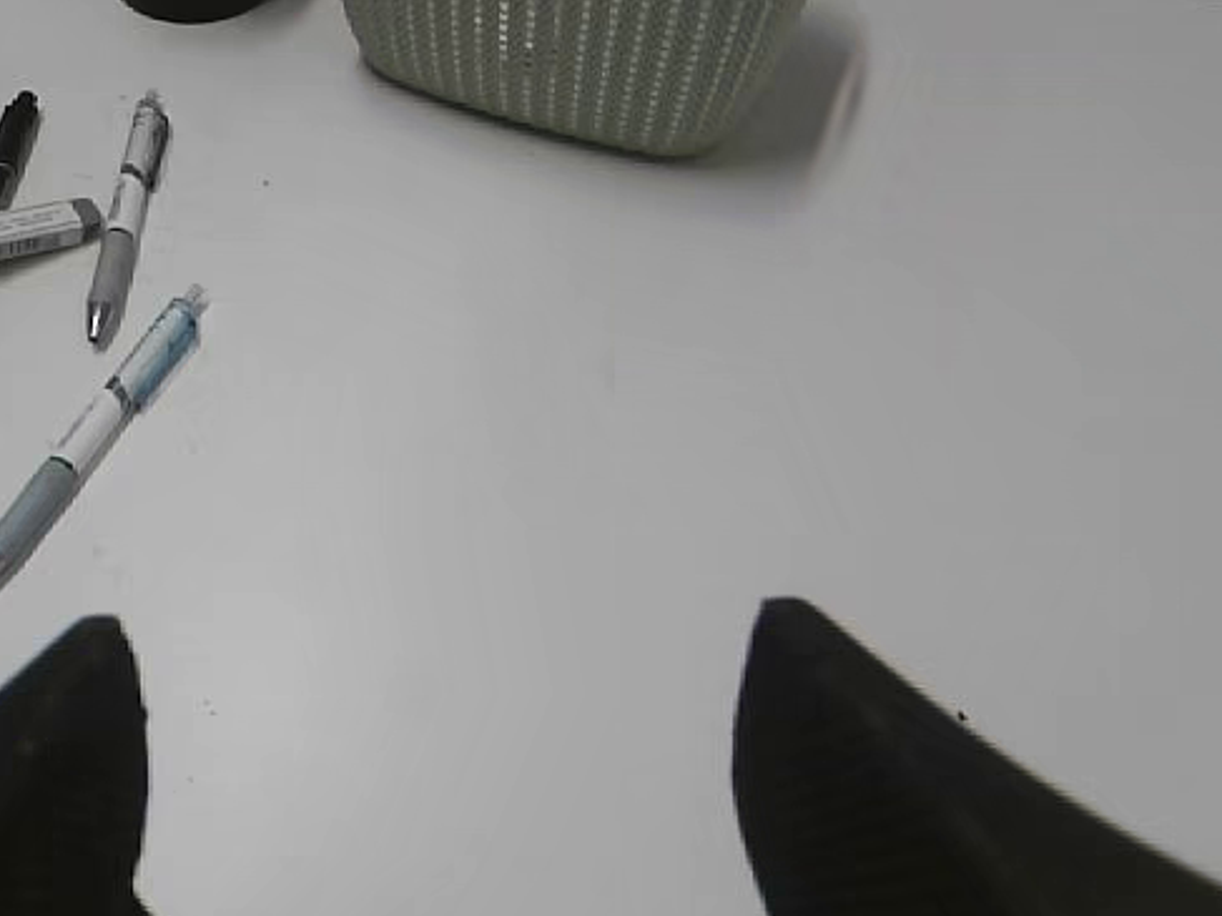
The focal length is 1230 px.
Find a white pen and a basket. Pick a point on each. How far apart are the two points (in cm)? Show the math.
White pen: pixel (149, 129), depth ≈ 50.7 cm
Basket: pixel (618, 18), depth ≈ 46.3 cm
Gap in the image plane ≈ 18.9 cm
Depth gap = 50.7 − 46.3 = 4.4 cm
Straight-line distance = √(gap in the image plane² + depth gap²) = √(18.9² + 4.4²) = 19.4 cm
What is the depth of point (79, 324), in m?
0.451
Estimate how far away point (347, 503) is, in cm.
40.2
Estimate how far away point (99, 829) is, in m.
0.106
